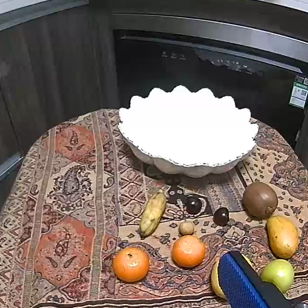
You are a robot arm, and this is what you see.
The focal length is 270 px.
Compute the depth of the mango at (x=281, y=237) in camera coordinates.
Roughly 36.4 centimetres from the viewpoint.
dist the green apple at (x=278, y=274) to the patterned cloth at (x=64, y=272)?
About 29.5 centimetres apart.
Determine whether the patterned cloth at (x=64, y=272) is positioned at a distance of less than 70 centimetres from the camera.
Yes.
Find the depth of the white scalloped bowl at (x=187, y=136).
That's 60.6 centimetres.
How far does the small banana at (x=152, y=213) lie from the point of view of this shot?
Roughly 41.3 centimetres from the viewpoint.
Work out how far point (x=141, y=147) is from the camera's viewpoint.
Around 47.3 centimetres.
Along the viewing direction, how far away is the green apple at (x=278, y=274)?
Looks like 30.7 centimetres.
